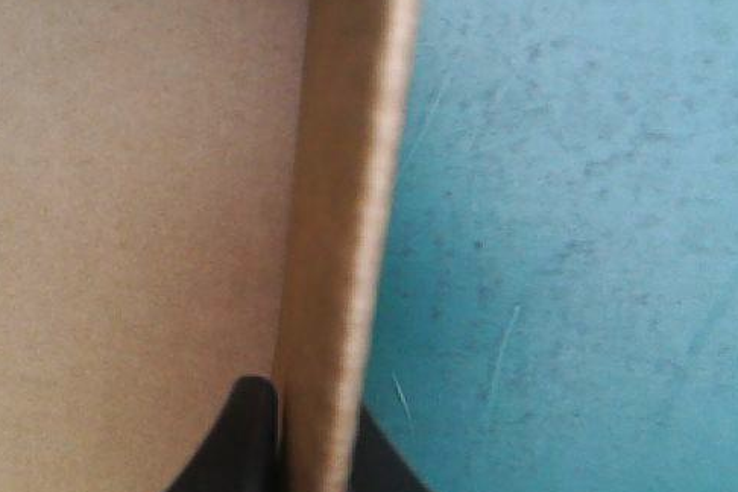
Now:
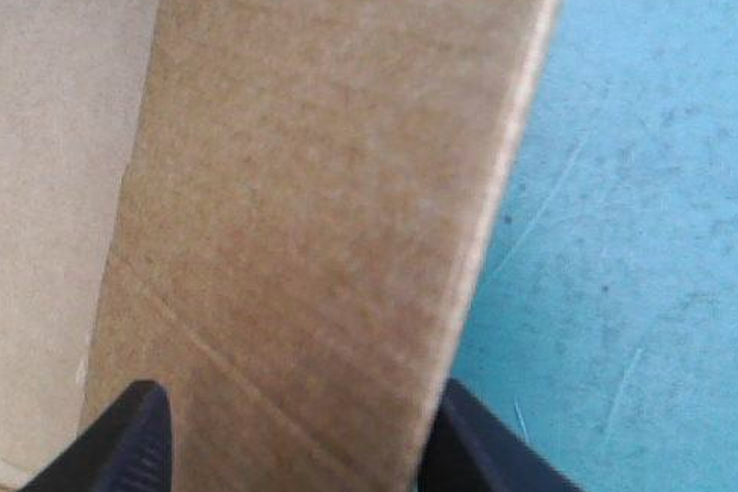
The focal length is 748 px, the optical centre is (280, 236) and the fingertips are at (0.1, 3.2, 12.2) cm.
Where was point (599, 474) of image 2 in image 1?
[485, 444]
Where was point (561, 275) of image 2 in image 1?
[430, 234]
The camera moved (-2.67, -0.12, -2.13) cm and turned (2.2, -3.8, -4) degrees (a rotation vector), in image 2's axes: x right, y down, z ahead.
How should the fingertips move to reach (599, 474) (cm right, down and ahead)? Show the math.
In image 1: (485, 444)
Lens distortion: small
Without the rotation = (485, 444) rotated by (-2.2, 3.8, 4) degrees = (526, 496)
Disparity in x = 526 - 599 = -73 px
Pixels from centre = 526 - 280 = 246 px
Depth = (focal length * move right - pixels from centre * move ahead) / disparity = (748 * (-2.67) - 246 * (-2.13)) / (-73) = (-1997.16 - (-523.98)) / (-73) = -1473.18 / (-73) = 20.2 cm
Right of the camera ≈ 8.5 cm
Down from the camera ≈ 6.4 cm
Offset = (right, down, depth) - fingertips = (8.5, 6.4, 20.2) - (0.1, 3.2, 12.2) = (8.4, 3.2, 8.0) cm
Between the fingers? no
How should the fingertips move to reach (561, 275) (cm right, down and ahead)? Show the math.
In image 1: (430, 234)
Lens distortion: small
Without the rotation = (430, 234) rotated by (-2.2, 3.8, 4) degrees = (481, 275)
Disparity in x = 481 - 561 = -80 px
Pixels from centre = 481 - 280 = 201 px
Depth = (focal length * move right - pixels from centre * move ahead) / disparity = (748 * (-2.67) - 201 * (-2.13)) / (-80) = (-1997.16 - (-428.13)) / (-80) = -1569.03 / (-80) = 19.6 cm
Right of the camera = (x - centre x) * depth / focal length = (561 - 280) * 19.6 / 748 = 7.4 cm
Down from the camera = (y - centre y) * depth / focal length = (275 - 236) * 19.6 / 748 = 1.0 cm
Offset = (right, down, depth) - fingertips = (7.4, 1.0, 19.6) - (0.1, 3.2, 12.2) = (7.3, -2.2, 7.4) cm
Between the fingers? no
